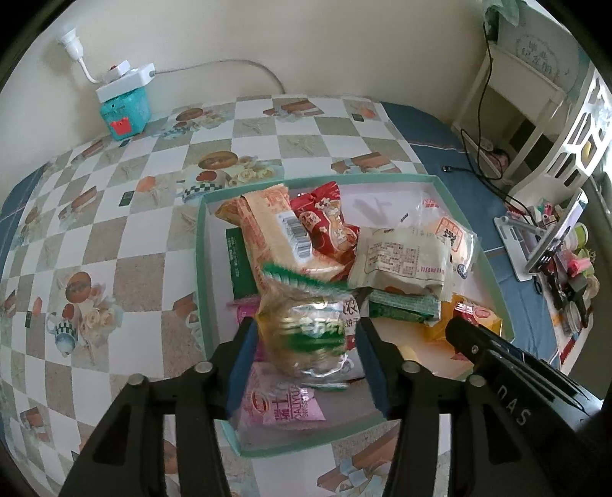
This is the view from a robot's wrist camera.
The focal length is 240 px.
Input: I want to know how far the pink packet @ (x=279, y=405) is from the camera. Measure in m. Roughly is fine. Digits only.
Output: 0.12
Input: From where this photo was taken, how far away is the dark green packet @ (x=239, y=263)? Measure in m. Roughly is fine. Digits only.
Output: 0.18
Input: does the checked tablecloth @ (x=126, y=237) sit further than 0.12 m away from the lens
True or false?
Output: True.
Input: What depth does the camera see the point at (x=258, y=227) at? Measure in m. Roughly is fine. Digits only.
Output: 0.15
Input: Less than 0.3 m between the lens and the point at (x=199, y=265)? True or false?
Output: True.
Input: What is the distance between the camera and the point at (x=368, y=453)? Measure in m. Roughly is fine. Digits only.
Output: 0.14
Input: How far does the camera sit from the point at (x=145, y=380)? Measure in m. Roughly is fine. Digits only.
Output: 0.06
